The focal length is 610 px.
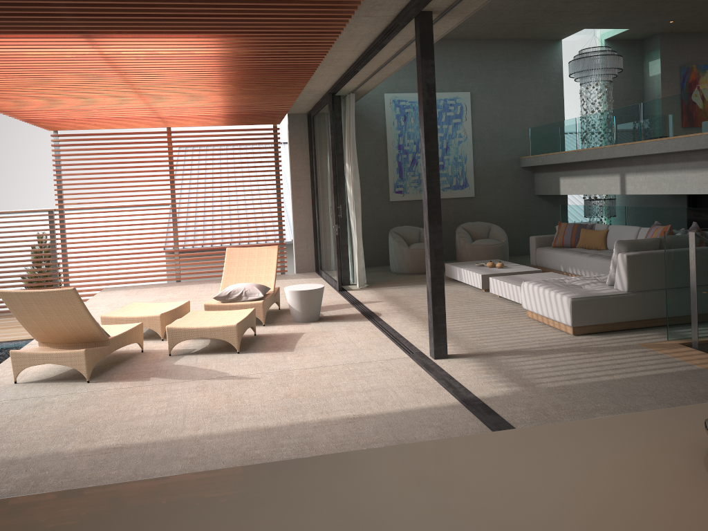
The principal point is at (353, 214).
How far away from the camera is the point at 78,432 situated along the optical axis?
13.2 feet

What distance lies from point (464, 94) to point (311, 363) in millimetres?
7907

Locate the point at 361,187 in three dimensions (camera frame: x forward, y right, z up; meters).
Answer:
(11.61, 0.14, 0.50)

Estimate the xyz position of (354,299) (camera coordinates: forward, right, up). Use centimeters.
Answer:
(831, 0, -116)

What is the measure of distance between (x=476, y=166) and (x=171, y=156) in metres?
5.78

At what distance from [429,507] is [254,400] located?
3.57 metres

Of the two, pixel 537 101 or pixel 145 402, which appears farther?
pixel 537 101

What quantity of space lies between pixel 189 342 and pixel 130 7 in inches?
141

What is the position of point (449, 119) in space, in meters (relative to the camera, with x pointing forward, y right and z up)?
(11.88, 1.86, 1.83)

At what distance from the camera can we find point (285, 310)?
784 centimetres

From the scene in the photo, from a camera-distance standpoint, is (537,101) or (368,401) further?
(537,101)

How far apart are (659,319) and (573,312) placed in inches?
37.5

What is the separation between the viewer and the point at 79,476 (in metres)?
3.37

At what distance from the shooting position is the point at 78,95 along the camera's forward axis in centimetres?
719

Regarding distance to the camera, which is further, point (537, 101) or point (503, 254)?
point (537, 101)

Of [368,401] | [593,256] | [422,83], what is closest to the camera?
[368,401]

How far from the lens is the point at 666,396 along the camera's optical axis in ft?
13.4

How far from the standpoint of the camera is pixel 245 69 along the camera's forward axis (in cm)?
625

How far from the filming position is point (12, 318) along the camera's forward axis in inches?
391

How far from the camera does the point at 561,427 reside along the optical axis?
1.44m

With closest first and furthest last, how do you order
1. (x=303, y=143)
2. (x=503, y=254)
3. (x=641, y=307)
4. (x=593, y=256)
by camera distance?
(x=641, y=307), (x=593, y=256), (x=503, y=254), (x=303, y=143)

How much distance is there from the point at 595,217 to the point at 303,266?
17.9ft

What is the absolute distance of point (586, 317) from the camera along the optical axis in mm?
5733
